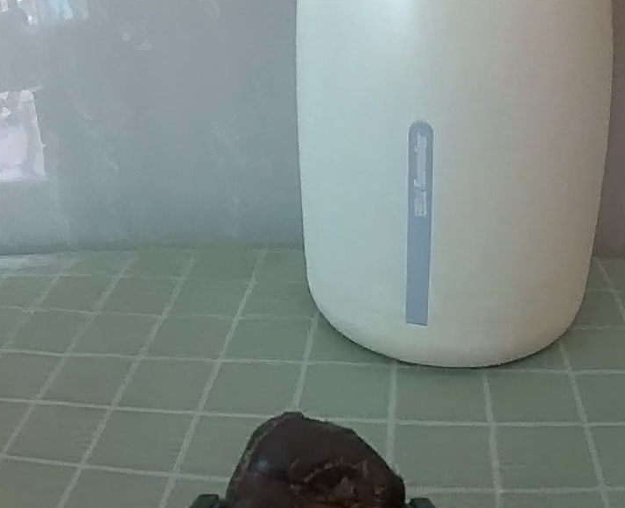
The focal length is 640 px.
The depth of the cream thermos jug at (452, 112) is 21.6 centimetres.
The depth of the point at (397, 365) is 26.7 centimetres.
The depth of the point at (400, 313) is 25.2 centimetres.
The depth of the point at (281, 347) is 28.3 centimetres.
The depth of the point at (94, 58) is 36.5 centimetres.
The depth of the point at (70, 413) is 24.9 centimetres.
